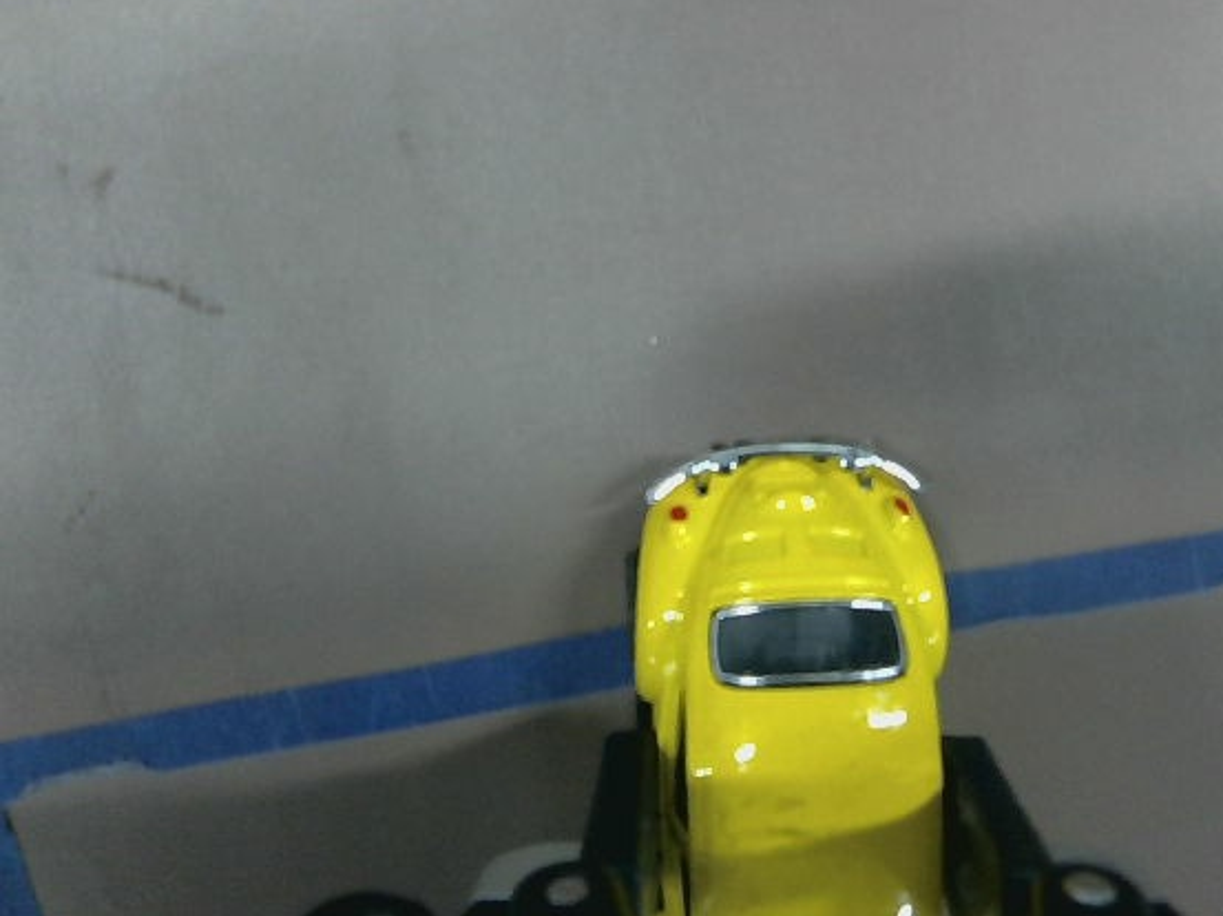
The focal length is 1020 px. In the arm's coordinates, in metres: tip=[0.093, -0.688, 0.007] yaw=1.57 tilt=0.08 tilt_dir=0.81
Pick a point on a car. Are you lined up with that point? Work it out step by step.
Car: pixel (788, 585)
Going straight down, the gripper lands at: (792, 795)
Error right in the picture ≈ -0.003 m
Error up in the picture ≈ 0.039 m
Picture right, in the arm's axes = (cos(yaw), sin(yaw)) = (cos(1.57), sin(1.57)) = (0.001, 1.000)
Picture up, in the arm's axes = (-sin(yaw), cos(yaw)) = (-1.000, 0.001)
Move = error right × picture right + error up × picture up = -0.003 × (0.001, 1.000) + 0.039 × (-1.000, 0.001) = (-0.039, -0.003) m
Target = tip + move = (0.093, -0.688) + (-0.039, -0.003) = (0.054, -0.691) m
Distance to move = √((-0.039)² + (-0.003)²) = 0.039 m
Lined up (within 0.02 m)? 0.039 ≥ 0.02, so no
